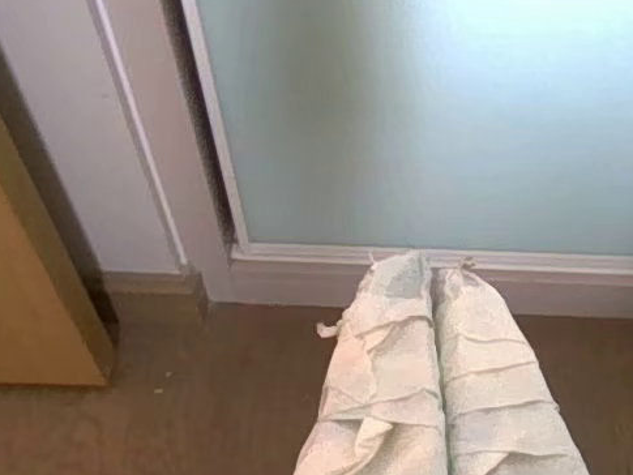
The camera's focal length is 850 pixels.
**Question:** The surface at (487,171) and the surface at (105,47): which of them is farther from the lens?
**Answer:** That's the surface at (487,171).

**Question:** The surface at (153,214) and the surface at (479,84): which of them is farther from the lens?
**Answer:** That's the surface at (153,214).

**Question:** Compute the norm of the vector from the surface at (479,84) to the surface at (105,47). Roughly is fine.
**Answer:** I'd say 12 in.

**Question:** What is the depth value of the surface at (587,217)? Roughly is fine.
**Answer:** I'd estimate 33 in.

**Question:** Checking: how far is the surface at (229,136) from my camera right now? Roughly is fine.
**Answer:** Somewhere near 32 in.

